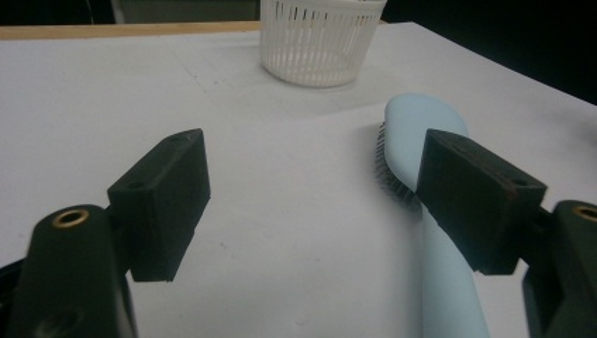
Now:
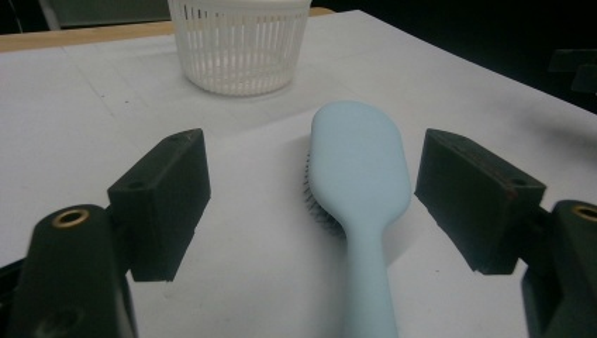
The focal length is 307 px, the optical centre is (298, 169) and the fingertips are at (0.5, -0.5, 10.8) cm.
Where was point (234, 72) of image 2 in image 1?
[309, 65]
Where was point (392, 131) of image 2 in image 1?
[459, 121]
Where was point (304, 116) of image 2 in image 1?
[370, 108]
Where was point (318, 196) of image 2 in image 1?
[397, 171]
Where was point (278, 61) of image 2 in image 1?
[344, 60]
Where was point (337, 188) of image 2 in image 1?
[414, 163]
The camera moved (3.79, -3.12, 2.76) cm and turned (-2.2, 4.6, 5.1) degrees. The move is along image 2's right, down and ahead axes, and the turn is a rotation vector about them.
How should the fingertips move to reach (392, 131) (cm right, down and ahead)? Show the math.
In image 1: (459, 121)
Lens distortion: small
With the camera's turn undone = (459, 121) rotated by (2.2, -4.6, -5.1) degrees = (425, 98)
Disparity in x = 425 - 392 = 33 px
Pixels from centre = 425 - 298 = 127 px
Depth = (focal length * move right - pixels from centre * move ahead) / disparity = (307 * 3.79 - 127 * 2.76) / 33 = (1163.53 - 350.52) / 33 = 813.01 / 33 = 24.6 cm
Right of the camera = (x - centre x) * depth / focal length = (392 - 298) * 24.6 / 307 = 7.5 cm
Down from the camera = (y - centre y) * depth / focal length = (131 - 169) * 24.6 / 307 = -3.0 cm
Offset = (right, down, depth) - fingertips = (7.5, -3.0, 24.6) - (0.5, -0.5, 10.8) = (7.0, -2.5, 13.8) cm
Between the fingers? no
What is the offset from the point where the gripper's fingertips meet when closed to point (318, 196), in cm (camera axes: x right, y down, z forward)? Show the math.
In image 1: (397, 171)
Lens distortion: small
With the camera's turn undone = (397, 171) rotated by (2.2, -4.6, -5.1) degrees = (370, 152)
Disparity in x = 370 - 318 = 52 px
Pixels from centre = 370 - 298 = 72 px
Depth = (focal length * move right - pixels from centre * move ahead) / disparity = (307 * 3.79 - 72 * 2.76) / 52 = (1163.53 - 198.72) / 52 = 964.81 / 52 = 18.6 cm
Right of the camera = (x - centre x) * depth / focal length = (318 - 298) * 18.6 / 307 = 1.2 cm
Down from the camera = (y - centre y) * depth / focal length = (196 - 169) * 18.6 / 307 = 1.6 cm
Offset = (right, down, depth) - fingertips = (1.2, 1.6, 18.6) - (0.5, -0.5, 10.8) = (0.7, 2.1, 7.8) cm
Between the fingers? no
